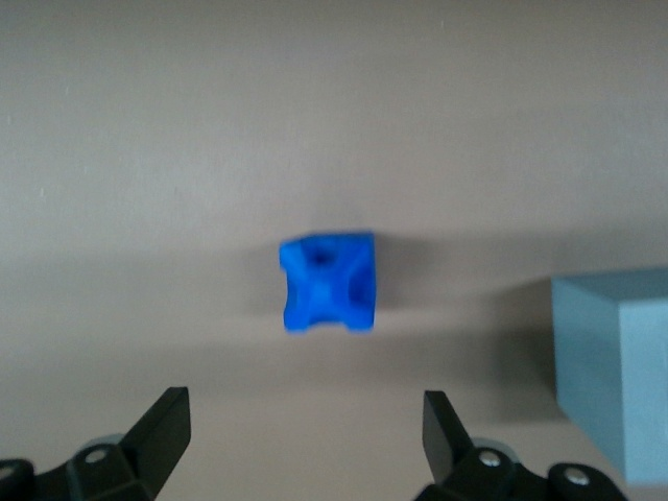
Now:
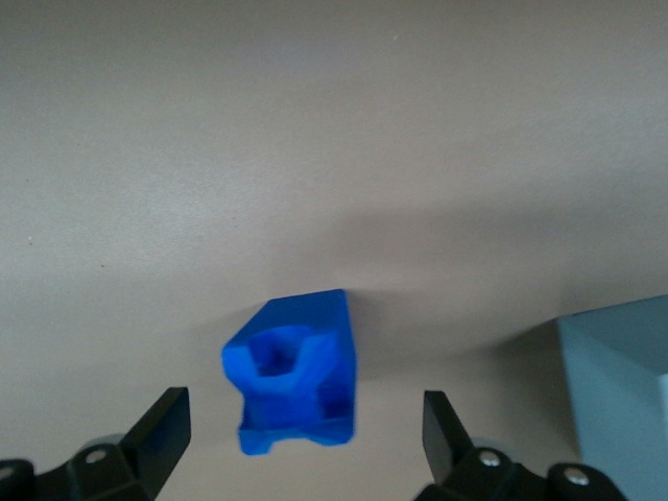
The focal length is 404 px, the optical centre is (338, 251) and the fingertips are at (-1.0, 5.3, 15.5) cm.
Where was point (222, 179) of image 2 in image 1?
[283, 128]
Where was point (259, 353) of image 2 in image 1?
[307, 254]
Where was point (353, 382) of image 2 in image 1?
[373, 306]
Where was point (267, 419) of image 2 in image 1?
[309, 303]
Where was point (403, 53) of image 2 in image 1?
[446, 37]
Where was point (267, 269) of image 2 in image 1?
[311, 207]
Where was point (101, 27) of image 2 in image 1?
out of view
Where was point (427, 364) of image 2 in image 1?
[434, 305]
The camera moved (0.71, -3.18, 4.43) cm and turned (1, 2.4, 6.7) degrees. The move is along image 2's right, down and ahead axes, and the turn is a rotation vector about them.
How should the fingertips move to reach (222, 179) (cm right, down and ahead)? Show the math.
Same point in image 1: (283, 128)
Lens distortion: small
With the camera's turn undone = (283, 128) rotated by (-1, -2.4, -6.7) degrees = (252, 143)
Disparity in y = 143 - 179 = -36 px
Pixels from centre = 143 - 251 = -108 px
Depth = (focal length * move down - pixels from centre * move ahead) / disparity = (404 * (-3.18) - (-108) * 4.43) / (-36) = (-1284.72 - (-478.44)) / (-36) = -806.28 / (-36) = 22.4 cm
Right of the camera = (x - centre x) * depth / focal length = (222 - 338) * 22.4 / 404 = -6.4 cm
Down from the camera = (y - centre y) * depth / focal length = (179 - 251) * 22.4 / 404 = -4.0 cm
From the fingertips = (right, down, depth) - fingertips = (-6.4, -4.0, 22.4) - (-1.0, 5.3, 15.5) = (-5.4, -9.3, 6.9) cm
Between the fingers? no
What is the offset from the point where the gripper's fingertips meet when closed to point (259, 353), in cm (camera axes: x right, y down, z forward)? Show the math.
Same point in image 1: (307, 254)
Lens distortion: small
With the camera's turn undone = (307, 254) rotated by (-1, -2.4, -6.7) degrees = (291, 266)
Disparity in y = 266 - 353 = -87 px
Pixels from centre = 266 - 251 = 15 px
Depth = (focal length * move down - pixels from centre * move ahead) / disparity = (404 * (-3.18) - 15 * 4.43) / (-87) = (-1284.72 - 66.45) / (-87) = -1351.17 / (-87) = 15.5 cm
Right of the camera = (x - centre x) * depth / focal length = (259 - 338) * 15.5 / 404 = -3.0 cm
Down from the camera = (y - centre y) * depth / focal length = (353 - 251) * 15.5 / 404 = 3.9 cm
From the fingertips = (right, down, depth) - fingertips = (-3.0, 3.9, 15.5) - (-1.0, 5.3, 15.5) = (-2.0, -1.4, 0.0) cm
Between the fingers? maybe
